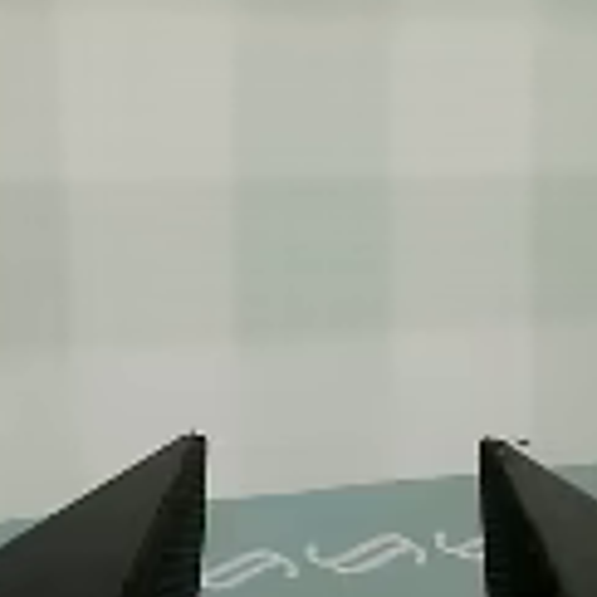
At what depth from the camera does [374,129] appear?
28.7 centimetres

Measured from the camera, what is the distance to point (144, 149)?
0.274 m

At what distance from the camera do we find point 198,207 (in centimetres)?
27.9

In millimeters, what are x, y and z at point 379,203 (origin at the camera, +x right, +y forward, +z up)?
(20, 290, 24)

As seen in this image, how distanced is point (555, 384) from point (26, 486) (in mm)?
136

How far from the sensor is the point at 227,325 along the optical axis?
285 mm

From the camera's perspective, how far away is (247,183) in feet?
0.922

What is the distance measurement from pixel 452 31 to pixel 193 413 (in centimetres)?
11.3

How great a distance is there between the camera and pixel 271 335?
28.8 cm

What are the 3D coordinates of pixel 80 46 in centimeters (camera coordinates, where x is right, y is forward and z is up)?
(-4.9, 26.8, 5.7)

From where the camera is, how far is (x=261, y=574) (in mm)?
296

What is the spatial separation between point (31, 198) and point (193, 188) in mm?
37

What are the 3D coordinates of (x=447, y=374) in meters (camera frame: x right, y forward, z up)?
(0.038, 0.301, -0.020)

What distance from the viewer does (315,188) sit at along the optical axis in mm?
285

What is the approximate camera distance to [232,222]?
0.924ft

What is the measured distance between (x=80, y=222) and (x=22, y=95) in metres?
0.031

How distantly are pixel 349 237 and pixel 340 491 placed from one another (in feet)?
0.212

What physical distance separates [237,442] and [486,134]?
0.325ft
